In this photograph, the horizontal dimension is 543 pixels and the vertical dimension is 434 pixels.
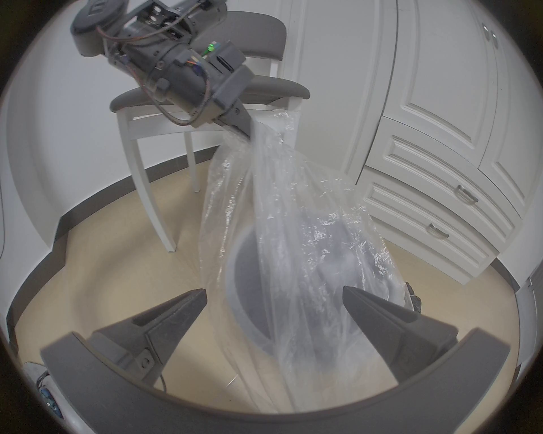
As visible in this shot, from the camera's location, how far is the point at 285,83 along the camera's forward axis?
181 millimetres

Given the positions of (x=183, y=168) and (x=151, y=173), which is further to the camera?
(x=183, y=168)

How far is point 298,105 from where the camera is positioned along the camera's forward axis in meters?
0.220

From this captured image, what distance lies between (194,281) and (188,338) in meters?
0.152

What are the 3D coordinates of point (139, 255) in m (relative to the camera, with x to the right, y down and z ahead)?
(-0.443, 0.128, 0.379)

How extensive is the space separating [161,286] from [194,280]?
0.101 metres

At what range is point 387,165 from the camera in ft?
1.331

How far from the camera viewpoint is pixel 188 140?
523mm

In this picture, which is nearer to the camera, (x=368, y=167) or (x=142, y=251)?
(x=142, y=251)

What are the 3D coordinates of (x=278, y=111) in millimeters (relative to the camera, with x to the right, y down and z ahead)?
(13, -192, 230)

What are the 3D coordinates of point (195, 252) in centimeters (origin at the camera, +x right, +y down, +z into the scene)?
(-24.5, 11.2, 43.2)

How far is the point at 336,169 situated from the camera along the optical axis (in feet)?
1.779

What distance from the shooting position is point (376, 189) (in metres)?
0.478

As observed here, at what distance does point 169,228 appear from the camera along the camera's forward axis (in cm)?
49.0

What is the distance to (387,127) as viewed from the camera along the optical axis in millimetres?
347

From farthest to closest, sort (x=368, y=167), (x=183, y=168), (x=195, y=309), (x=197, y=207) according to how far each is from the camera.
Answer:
1. (x=183, y=168)
2. (x=197, y=207)
3. (x=368, y=167)
4. (x=195, y=309)

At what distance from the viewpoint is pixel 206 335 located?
0.853 ft

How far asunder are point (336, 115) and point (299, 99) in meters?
0.331

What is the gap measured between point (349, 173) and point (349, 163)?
0.136ft

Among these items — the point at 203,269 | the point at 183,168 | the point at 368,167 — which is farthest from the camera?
the point at 183,168

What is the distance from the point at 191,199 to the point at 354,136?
29.03 inches

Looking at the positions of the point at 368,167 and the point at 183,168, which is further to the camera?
the point at 183,168

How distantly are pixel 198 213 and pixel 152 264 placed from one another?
0.274m
